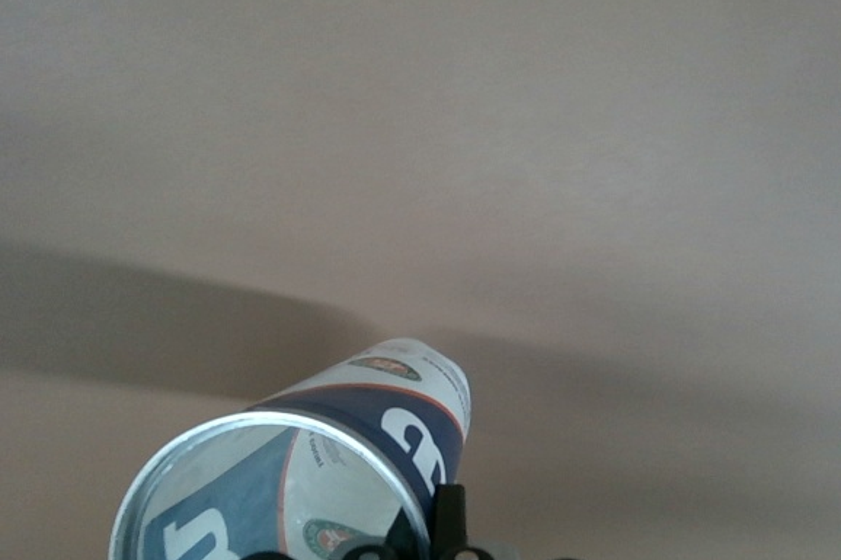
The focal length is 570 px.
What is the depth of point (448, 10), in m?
0.355
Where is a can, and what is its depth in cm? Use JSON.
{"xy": [315, 469], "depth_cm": 20.9}
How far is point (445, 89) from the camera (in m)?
0.368
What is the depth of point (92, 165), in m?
0.330
